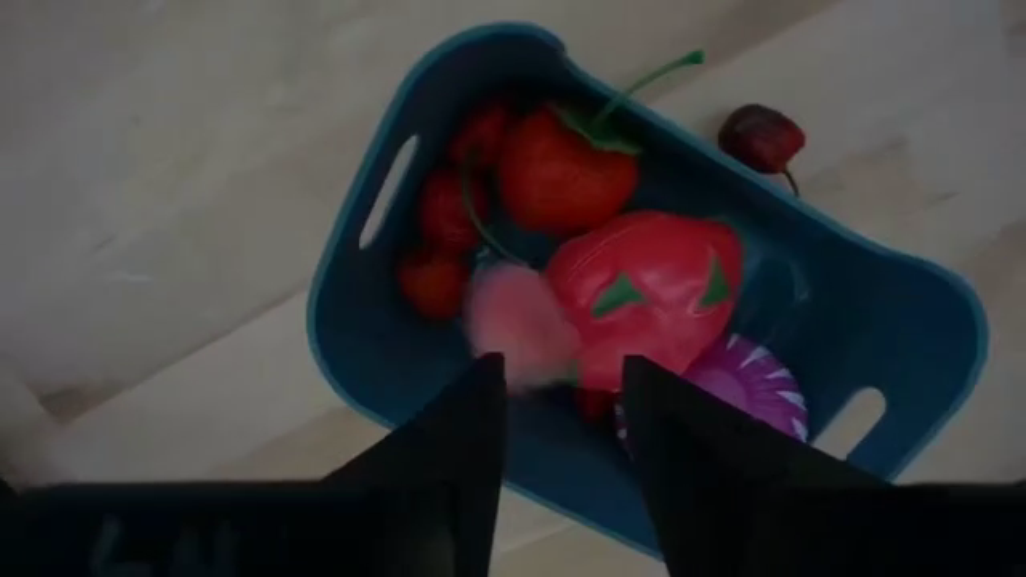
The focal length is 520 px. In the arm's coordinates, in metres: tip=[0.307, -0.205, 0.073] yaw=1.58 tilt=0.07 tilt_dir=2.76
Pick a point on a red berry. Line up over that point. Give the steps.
Red berry: at (433, 273)
Spot straight below the gripper: (554, 341)
Offset right in the image ~ -0.035 m
Offset up in the image ~ 0.009 m
Image right, in the arm's axes = (cos(yaw), sin(yaw)) = (cos(1.58), sin(1.58)) = (-0.009, 1.000)
Image up, in the arm's axes = (-sin(yaw), cos(yaw)) = (-1.000, -0.009)
Move = offset right * image right + offset up * image up = -0.035 * (-0.009, 1.000) + 0.009 * (-1.000, -0.009) = (-0.009, -0.035) m
New position = tip + move = (0.307, -0.205) + (-0.009, -0.035) = (0.298, -0.240) m
Distance to move = sqrt((-0.009)**2 + (-0.035)**2) = 0.036 m
Lined up to begin with (within 0.02 m)? 0.036 >= 0.02, so no
